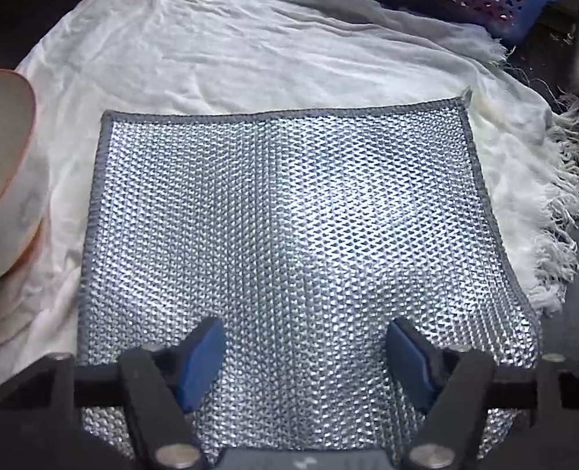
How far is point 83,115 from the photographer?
23.1 centimetres

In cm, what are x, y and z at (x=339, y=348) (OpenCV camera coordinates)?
(1.8, 4.3, 15.9)

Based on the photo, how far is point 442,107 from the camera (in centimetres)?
21.4

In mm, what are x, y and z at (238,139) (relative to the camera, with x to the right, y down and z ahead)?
(-25, -47, 209)

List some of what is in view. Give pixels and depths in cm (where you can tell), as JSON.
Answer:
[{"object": "silver mesh dishcloth", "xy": [295, 234]}, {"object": "towel", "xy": [247, 47], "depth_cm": 25.4}]

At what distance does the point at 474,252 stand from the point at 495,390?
110 mm

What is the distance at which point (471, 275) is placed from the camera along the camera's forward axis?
170 millimetres

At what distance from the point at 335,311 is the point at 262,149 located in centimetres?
8.7

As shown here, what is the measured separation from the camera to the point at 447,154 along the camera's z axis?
202 millimetres

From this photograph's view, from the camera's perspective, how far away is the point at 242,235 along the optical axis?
184mm

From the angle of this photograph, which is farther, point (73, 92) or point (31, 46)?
point (31, 46)

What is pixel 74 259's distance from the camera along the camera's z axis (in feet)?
0.593

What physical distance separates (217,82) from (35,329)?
16.5cm

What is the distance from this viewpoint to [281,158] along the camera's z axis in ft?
0.665

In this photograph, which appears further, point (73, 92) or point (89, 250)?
point (73, 92)

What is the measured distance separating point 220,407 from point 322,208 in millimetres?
94

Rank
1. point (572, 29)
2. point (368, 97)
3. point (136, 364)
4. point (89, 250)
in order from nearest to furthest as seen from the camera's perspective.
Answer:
point (136, 364)
point (89, 250)
point (368, 97)
point (572, 29)

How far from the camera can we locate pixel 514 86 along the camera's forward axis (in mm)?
228
